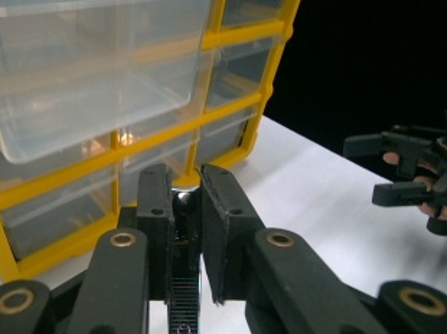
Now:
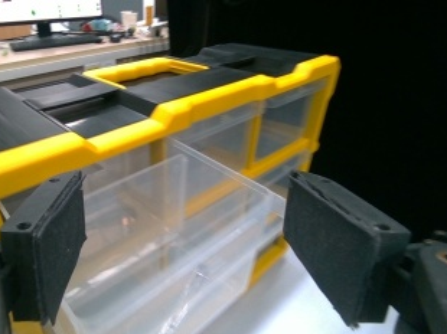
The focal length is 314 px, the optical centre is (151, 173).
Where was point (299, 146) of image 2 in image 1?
[273, 26]
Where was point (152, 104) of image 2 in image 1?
out of view
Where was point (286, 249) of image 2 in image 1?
[248, 152]
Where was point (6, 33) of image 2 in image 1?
out of view
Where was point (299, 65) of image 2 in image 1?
out of view
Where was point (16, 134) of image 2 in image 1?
out of view
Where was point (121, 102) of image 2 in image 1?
out of view
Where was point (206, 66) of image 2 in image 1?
out of view
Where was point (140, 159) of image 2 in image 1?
out of view
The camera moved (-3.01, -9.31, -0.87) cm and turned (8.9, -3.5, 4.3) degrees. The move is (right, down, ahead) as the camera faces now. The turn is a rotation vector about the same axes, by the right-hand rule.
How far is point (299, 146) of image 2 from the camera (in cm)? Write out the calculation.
Same point in image 1: (273, 26)
Lens distortion: small
With the camera's turn undone = (273, 26) rotated by (-8.9, 3.5, -4.3) degrees = (278, 70)
Disparity in y = 70 - 146 = -76 px
Pixels from centre = 70 - 173 = -103 px
Depth = (focal length · move down - pixels from centre · move ahead) / disparity = (314 · (-9.31) - (-103) · (-0.87)) / (-76) = (-2923.34 - 89.61) / (-76) = -3012.95 / (-76) = 39.6 cm
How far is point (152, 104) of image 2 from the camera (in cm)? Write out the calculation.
Same point in image 1: out of view, so can't triangulate
Estimated depth ≈ 22.5 cm
